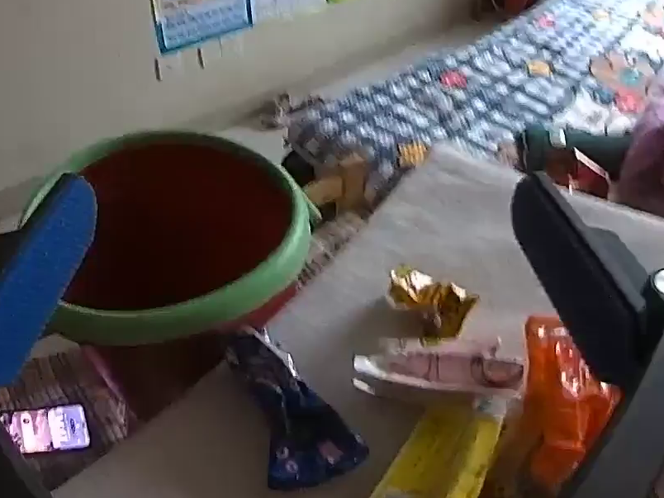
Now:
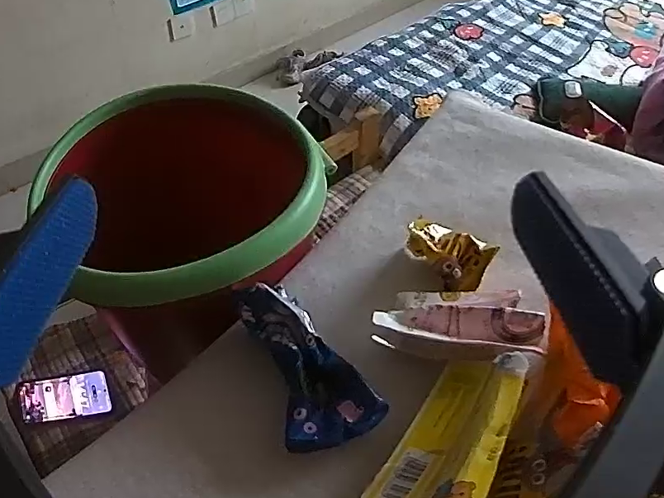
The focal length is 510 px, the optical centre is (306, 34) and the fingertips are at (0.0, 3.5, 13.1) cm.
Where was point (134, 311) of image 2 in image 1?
[116, 349]
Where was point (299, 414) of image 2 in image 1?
[281, 453]
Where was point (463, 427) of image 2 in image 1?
[442, 469]
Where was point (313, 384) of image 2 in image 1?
[296, 425]
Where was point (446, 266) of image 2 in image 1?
[426, 314]
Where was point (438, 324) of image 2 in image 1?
[418, 370]
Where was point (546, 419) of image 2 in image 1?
[524, 461]
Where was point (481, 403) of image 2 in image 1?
[459, 445]
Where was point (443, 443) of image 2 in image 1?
[423, 484]
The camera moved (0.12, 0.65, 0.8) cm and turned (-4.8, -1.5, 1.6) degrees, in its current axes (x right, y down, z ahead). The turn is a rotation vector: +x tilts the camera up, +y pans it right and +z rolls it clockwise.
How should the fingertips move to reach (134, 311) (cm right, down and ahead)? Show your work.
In image 1: (116, 349)
Lens distortion: too large to triangulate
Depth by eye ≈ 28.5 cm
Right of the camera ≈ -11.4 cm
Down from the camera ≈ 18.3 cm
From the fingertips = (right, down, depth) - fingertips = (-11.4, 18.3, 28.5) - (0.0, 3.5, 13.1) = (-11.4, 14.8, 15.4) cm
Between the fingers? no
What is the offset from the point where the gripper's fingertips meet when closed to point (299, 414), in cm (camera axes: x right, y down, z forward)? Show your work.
In image 1: (281, 453)
Lens distortion: too large to triangulate
Depth by eye ≈ 21.9 cm
Right of the camera ≈ -0.4 cm
Down from the camera ≈ 20.6 cm
From the fingertips = (right, down, depth) - fingertips = (-0.4, 20.6, 21.9) - (0.0, 3.5, 13.1) = (-0.4, 17.1, 8.8) cm
Between the fingers? no
